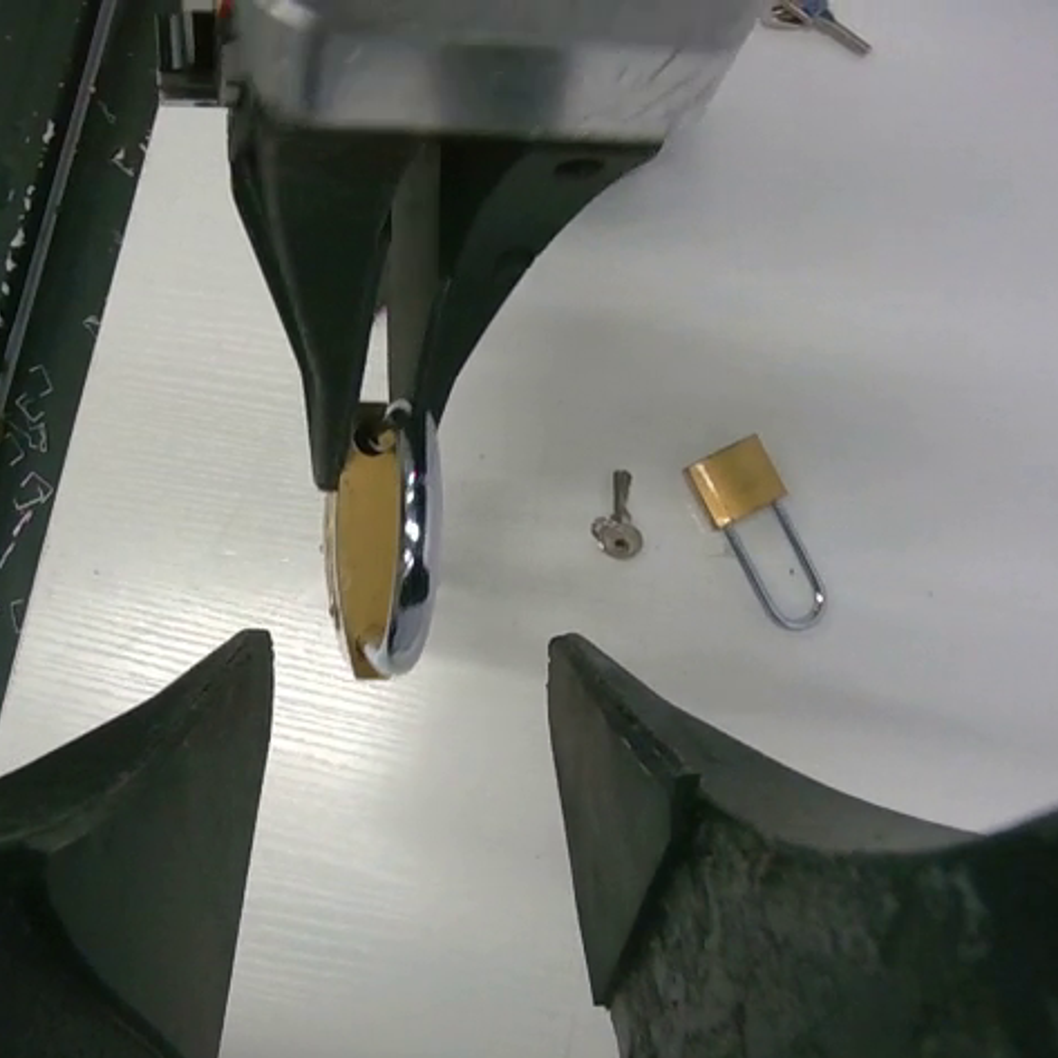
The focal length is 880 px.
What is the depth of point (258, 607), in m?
0.34
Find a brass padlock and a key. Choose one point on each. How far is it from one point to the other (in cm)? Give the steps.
Brass padlock: pixel (734, 482), depth ≈ 32.3 cm
Key: pixel (616, 531), depth ≈ 33.2 cm
Gap in the image plane ≈ 4.6 cm
Depth gap = 33.2 − 32.3 = 0.9 cm
Straight-line distance = √(gap in the image plane² + depth gap²) = √(4.6² + 0.9²) = 4.7 cm
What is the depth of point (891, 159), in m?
0.35
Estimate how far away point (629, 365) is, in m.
0.34
